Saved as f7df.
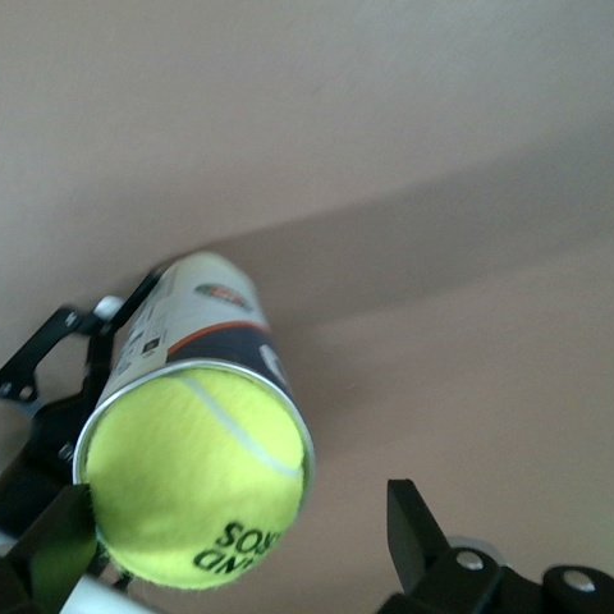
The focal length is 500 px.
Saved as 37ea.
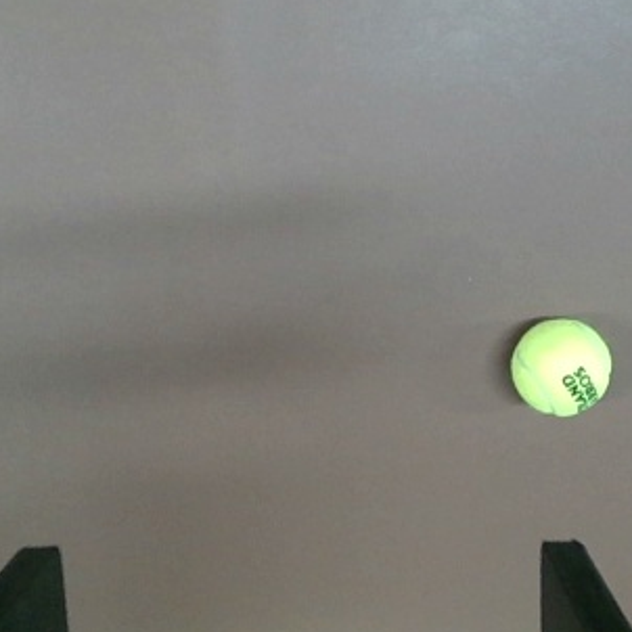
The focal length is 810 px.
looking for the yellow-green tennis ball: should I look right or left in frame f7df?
left
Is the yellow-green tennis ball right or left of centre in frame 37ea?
right
